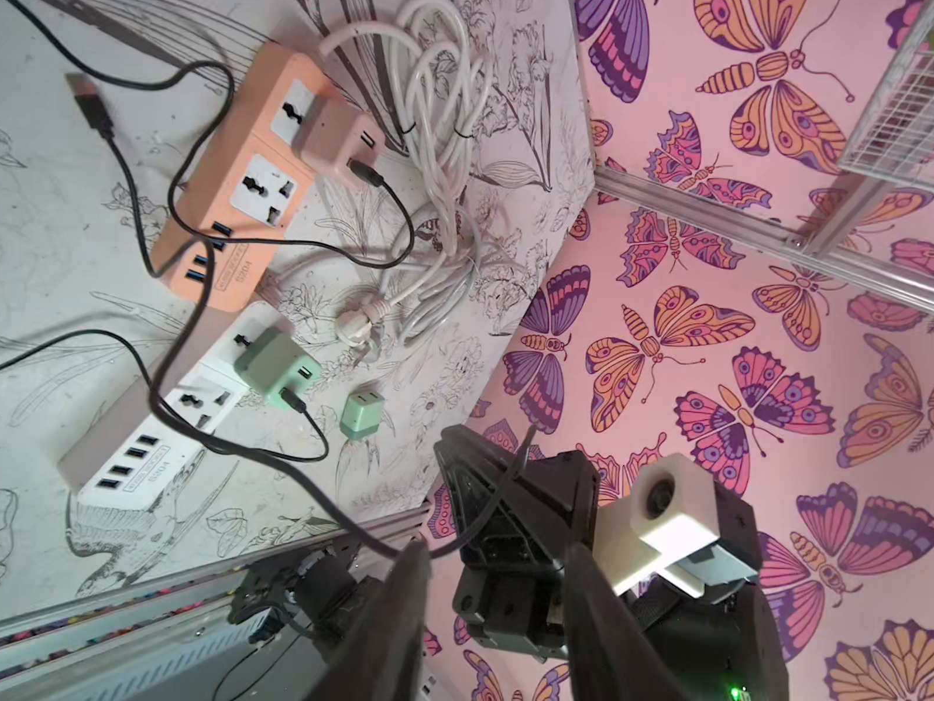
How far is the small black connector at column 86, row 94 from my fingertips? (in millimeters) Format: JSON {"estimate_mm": 282}
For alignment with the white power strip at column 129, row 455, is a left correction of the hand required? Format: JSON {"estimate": true}
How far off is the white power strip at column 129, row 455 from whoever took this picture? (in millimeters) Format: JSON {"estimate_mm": 256}
